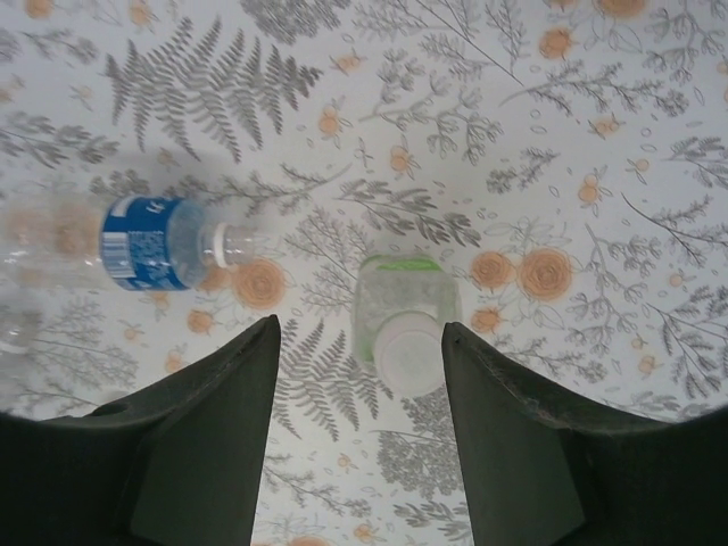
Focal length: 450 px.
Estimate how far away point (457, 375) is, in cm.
12.4
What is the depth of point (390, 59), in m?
0.316
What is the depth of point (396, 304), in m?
0.221
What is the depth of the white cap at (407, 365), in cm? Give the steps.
Actual size ≈ 3.5 cm
Opposite edges: (405, 312), (409, 397)
Apparent size = sqrt((409 - 405)^2 + (397 - 312)^2) = 85 px
Depth = focal length * actual size / apparent size = 450 * 3.5 / 85 = 18.5 cm
